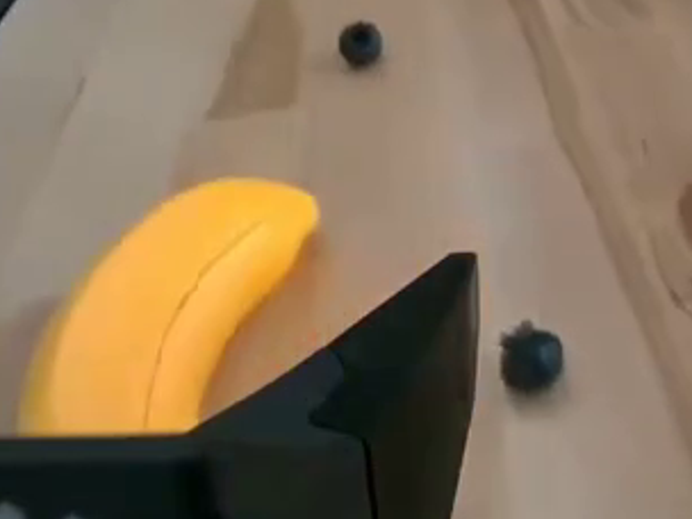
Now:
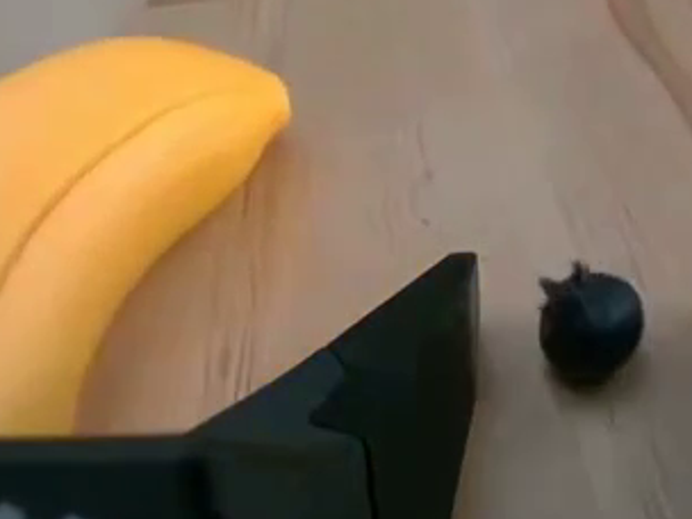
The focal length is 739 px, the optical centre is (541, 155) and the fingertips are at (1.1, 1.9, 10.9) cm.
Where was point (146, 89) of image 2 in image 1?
[225, 220]
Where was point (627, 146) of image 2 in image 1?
[553, 238]
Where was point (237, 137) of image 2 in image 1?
[284, 244]
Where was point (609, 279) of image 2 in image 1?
[545, 333]
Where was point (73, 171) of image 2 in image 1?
[190, 283]
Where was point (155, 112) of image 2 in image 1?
[232, 240]
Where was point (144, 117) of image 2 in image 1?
[225, 244]
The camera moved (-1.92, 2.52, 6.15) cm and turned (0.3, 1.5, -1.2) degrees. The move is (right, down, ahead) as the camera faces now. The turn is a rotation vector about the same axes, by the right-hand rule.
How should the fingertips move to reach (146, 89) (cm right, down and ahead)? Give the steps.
Match in image 1: (225, 220)
Lens distortion: small
Corrected for the turn = (225, 220) rotated by (-0.3, -1.5, 1.2) degrees = (200, 218)
Disparity in y = 218 - 89 = 129 px
Pixels from centre = 218 - 155 = 63 px
Depth = (focal length · move down - pixels from centre · move ahead) / disparity = (739 · 2.52 - 63 · 6.15) / 129 = (1862.28 - 387.45) / 129 = 1474.83 / 129 = 11.4 cm
Right of the camera = (x - centre x) · depth / focal length = (146 - 541) · 11.4 / 739 = -6.1 cm
Down from the camera = (y - centre y) · depth / focal length = (89 - 155) · 11.4 / 739 = -1.0 cm
Offset = (right, down, depth) - fingertips = (-6.1, -1.0, 11.4) - (1.1, 1.9, 10.9) = (-7.2, -2.9, 0.5) cm
If I closed now, would that point be between the fingertips? no
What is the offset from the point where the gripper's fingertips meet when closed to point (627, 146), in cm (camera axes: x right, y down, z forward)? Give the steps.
Match in image 1: (553, 238)
Lens distortion: small
Corrected for the turn = (553, 238) rotated by (-0.3, -1.5, 1.2) degrees = (532, 242)
Disparity in y = 242 - 146 = 96 px
Pixels from centre = 242 - 155 = 87 px
Depth = (focal length · move down - pixels from centre · move ahead) / disparity = (739 · 2.52 - 87 · 6.15) / 96 = (1862.28 - 535.05) / 96 = 1327.23 / 96 = 13.8 cm
Right of the camera = (x - centre x) · depth / focal length = (627 - 541) · 13.8 / 739 = 1.6 cm
Down from the camera = (y - centre y) · depth / focal length = (146 - 155) · 13.8 / 739 = -0.2 cm
Offset = (right, down, depth) - fingertips = (1.6, -0.2, 13.8) - (1.1, 1.9, 10.9) = (0.5, -2.1, 2.9) cm
If I closed now, would that point be between the fingertips? no
